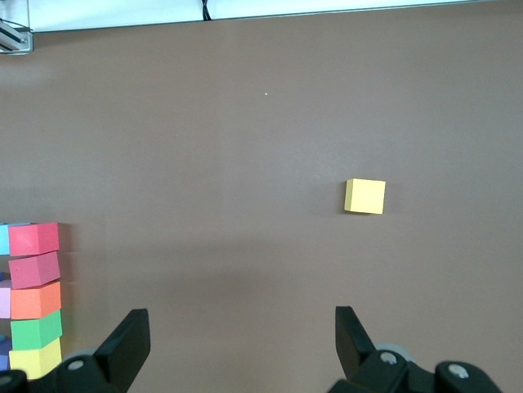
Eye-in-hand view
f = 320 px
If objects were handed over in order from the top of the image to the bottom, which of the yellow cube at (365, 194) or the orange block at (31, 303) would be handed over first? The yellow cube.
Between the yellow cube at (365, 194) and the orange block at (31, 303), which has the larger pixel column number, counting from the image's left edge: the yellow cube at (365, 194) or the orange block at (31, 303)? The yellow cube.
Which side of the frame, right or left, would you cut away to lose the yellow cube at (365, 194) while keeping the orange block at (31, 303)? Right.
